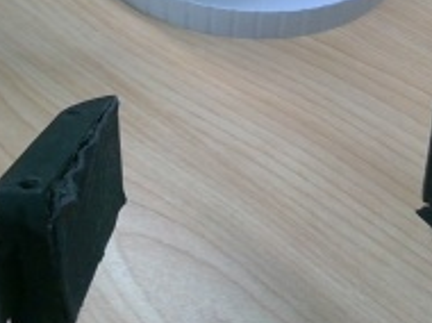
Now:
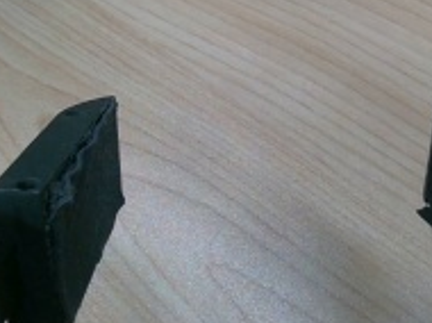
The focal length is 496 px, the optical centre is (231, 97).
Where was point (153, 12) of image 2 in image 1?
[166, 84]
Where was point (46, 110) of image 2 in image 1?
hidden
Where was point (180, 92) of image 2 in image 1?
[189, 159]
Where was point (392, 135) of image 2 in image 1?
[378, 205]
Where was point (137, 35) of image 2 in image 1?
[151, 104]
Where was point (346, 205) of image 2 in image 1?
[337, 269]
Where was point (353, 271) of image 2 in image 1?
out of view
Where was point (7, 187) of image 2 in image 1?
on the gripper
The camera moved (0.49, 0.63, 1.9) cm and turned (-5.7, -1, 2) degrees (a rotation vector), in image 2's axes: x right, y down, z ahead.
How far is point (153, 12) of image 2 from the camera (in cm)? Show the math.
In image 1: (166, 84)
Lens distortion: small
Corrected for the turn = (166, 84) rotated by (5.7, 1, -2) degrees = (173, 37)
Parallax in y = 37 - 12 = 25 px
Pixels from centre = 37 - 97 = -60 px
Depth = (focal length * move down - pixels from centre * move ahead) / parallax = (496 * 0.63 - (-60) * 1.9) / 25 = (312.48 - (-114)) / 25 = 426.48 / 25 = 17.1 cm
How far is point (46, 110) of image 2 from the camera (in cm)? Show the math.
In image 1: hidden, so can't triangulate
Estimated depth ≈ 15.2 cm
